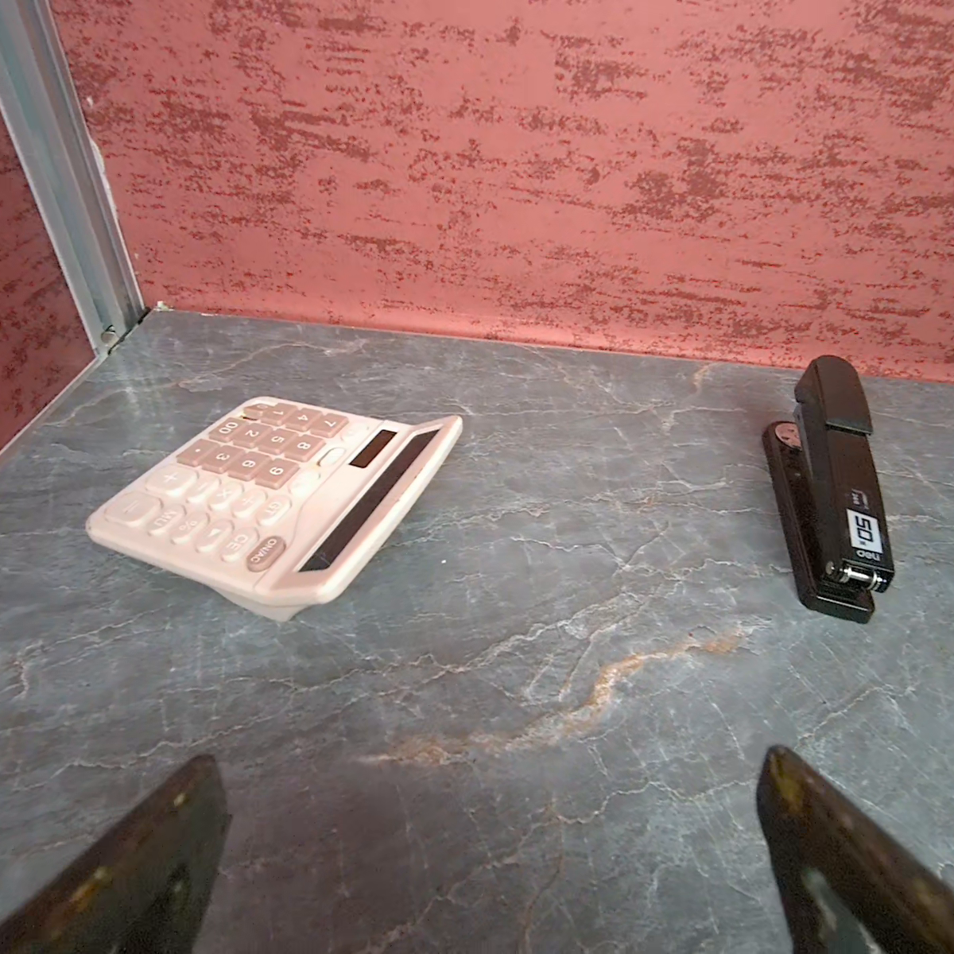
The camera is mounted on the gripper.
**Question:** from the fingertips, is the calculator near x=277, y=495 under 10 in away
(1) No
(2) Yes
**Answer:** 2

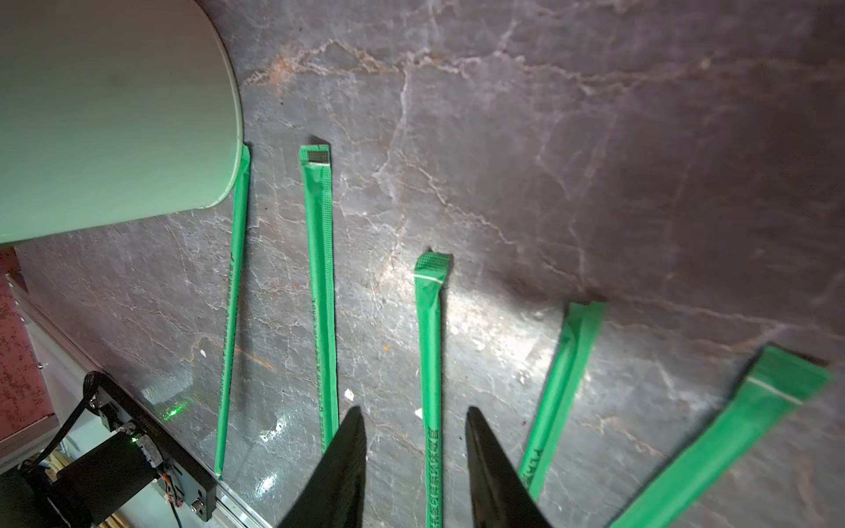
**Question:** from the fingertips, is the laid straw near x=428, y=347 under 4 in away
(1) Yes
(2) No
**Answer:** 1

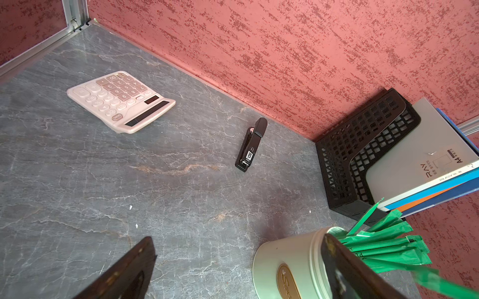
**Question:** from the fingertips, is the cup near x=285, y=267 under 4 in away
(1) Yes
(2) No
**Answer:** 2

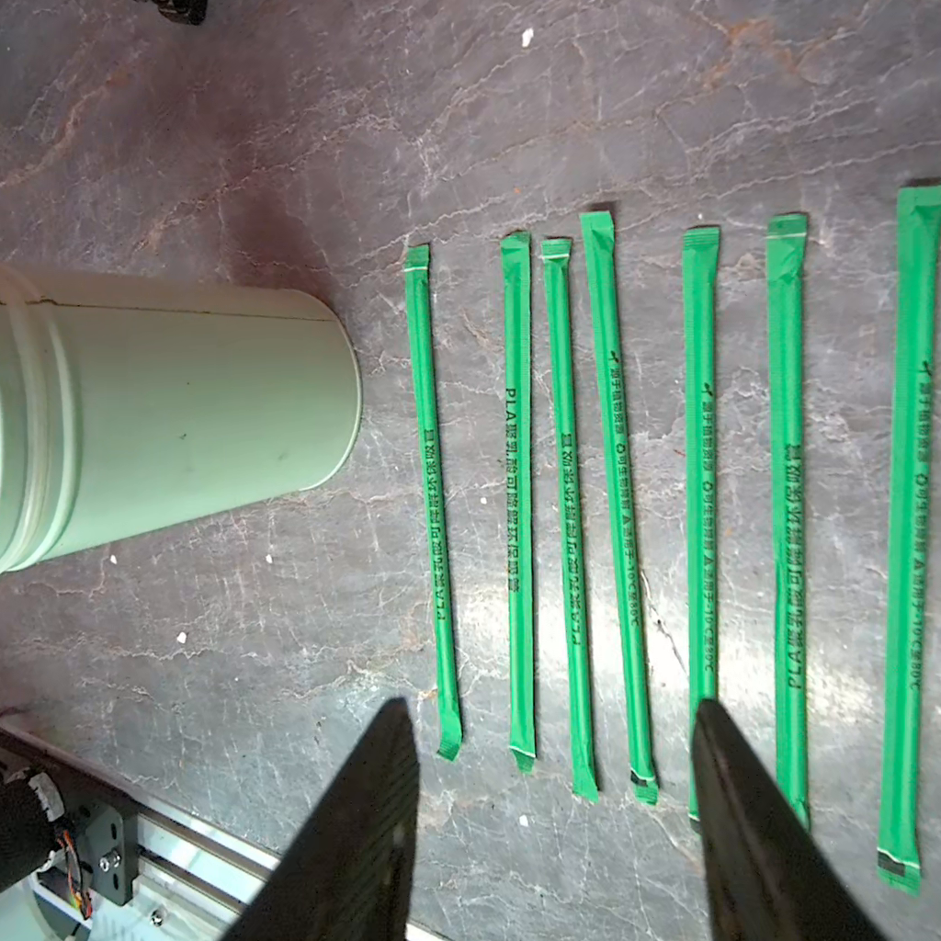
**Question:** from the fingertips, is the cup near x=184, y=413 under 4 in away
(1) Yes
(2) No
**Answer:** 2

